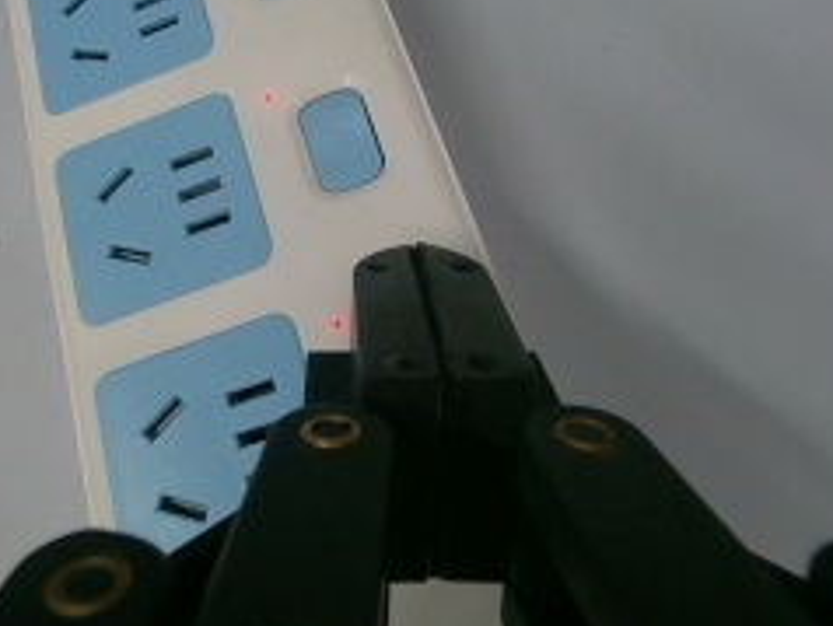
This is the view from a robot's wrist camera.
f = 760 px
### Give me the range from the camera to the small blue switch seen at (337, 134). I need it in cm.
Roughly 12.5 cm from the viewpoint.

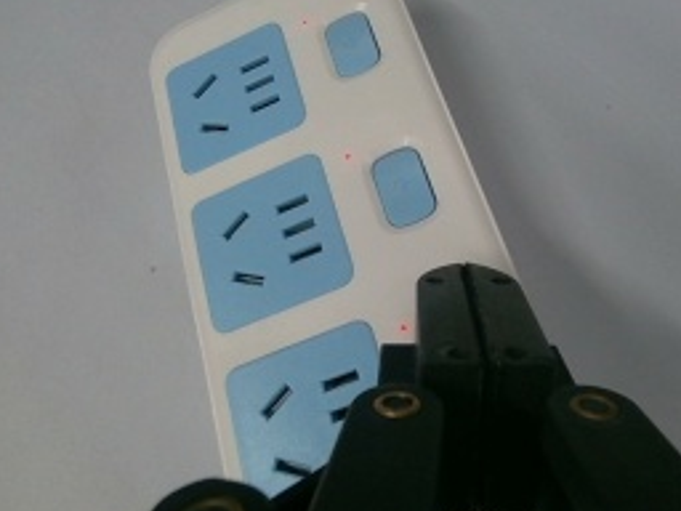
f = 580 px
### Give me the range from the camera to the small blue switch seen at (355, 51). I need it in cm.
Roughly 13.9 cm from the viewpoint.

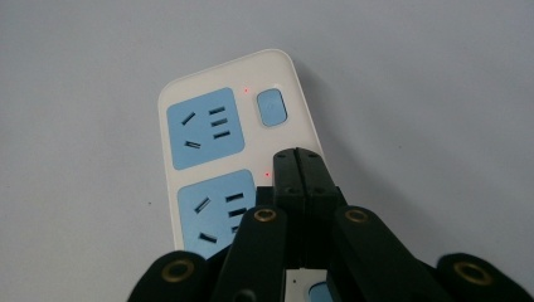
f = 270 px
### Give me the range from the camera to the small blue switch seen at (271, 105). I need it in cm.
Roughly 12.3 cm from the viewpoint.

